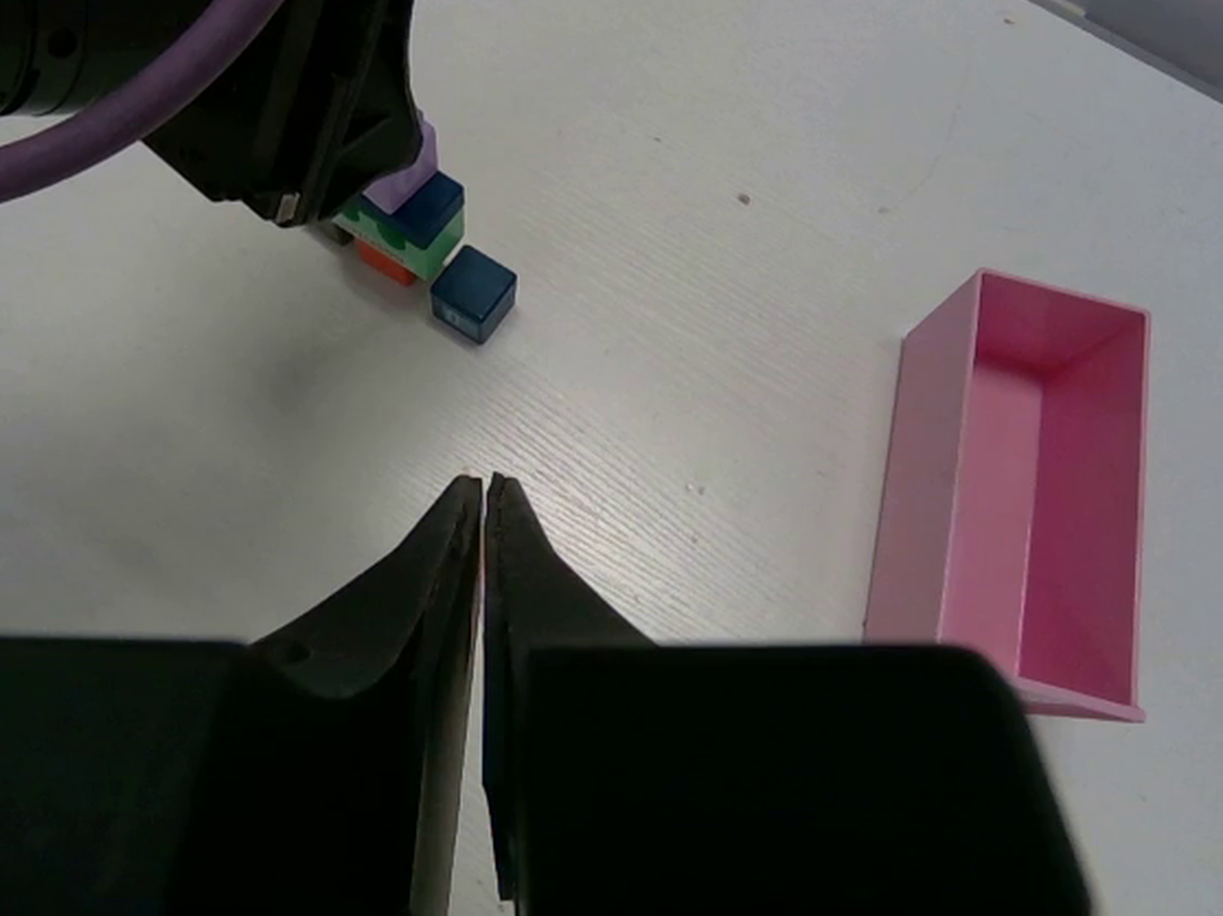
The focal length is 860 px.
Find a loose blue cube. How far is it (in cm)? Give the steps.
Location: (474, 290)
Endpoints: (450, 327), (497, 261)
Span in pixels = sqrt((497 - 450)**2 + (327 - 261)**2) = 81 px
Real span ~ 3.8 cm
Depth = focal length * real span / span in pixels = 860 * 3.8 / 81 = 40.3 cm
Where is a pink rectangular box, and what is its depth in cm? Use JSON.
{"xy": [1015, 489], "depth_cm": 39.9}
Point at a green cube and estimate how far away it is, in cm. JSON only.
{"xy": [395, 233], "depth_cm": 36.6}
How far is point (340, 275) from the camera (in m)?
0.42
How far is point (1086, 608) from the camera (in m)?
0.34
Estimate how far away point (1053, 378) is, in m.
0.41
